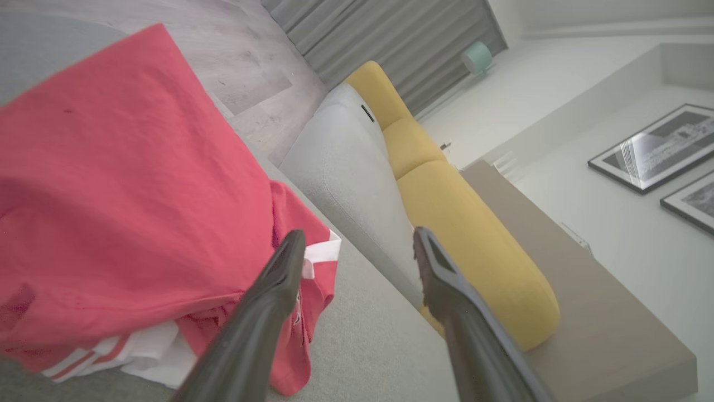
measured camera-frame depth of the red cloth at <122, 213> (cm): 12.9
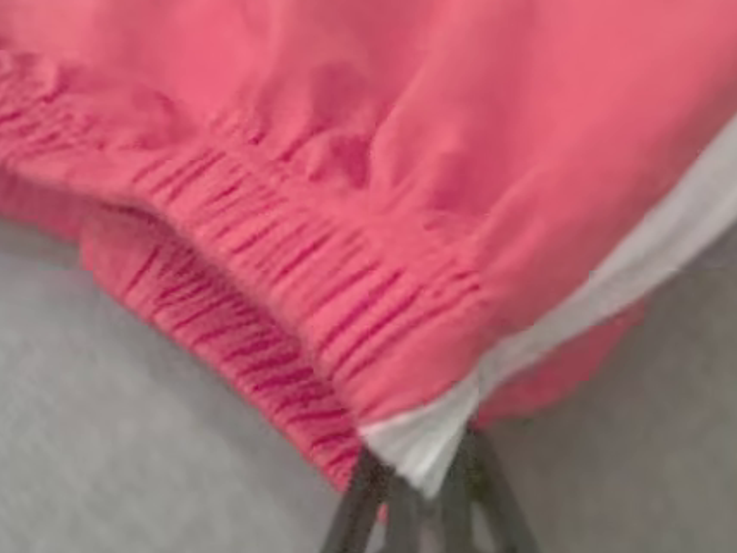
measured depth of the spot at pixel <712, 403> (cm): 14.8
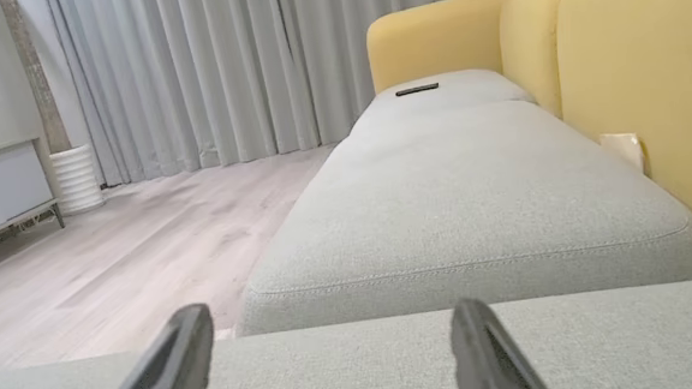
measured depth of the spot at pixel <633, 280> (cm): 62.2
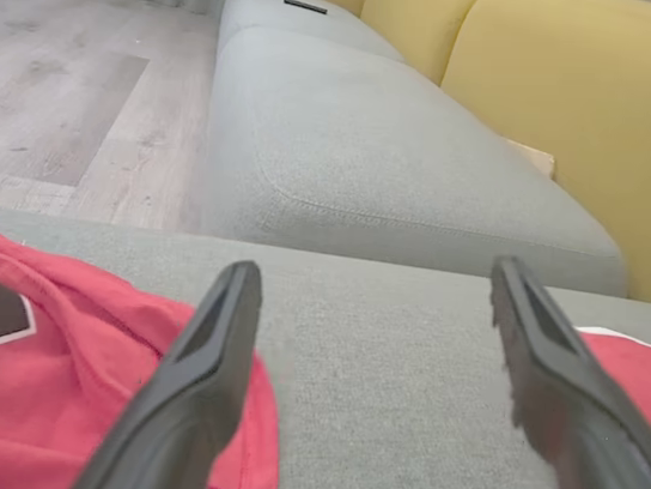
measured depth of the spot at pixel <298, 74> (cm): 106.1
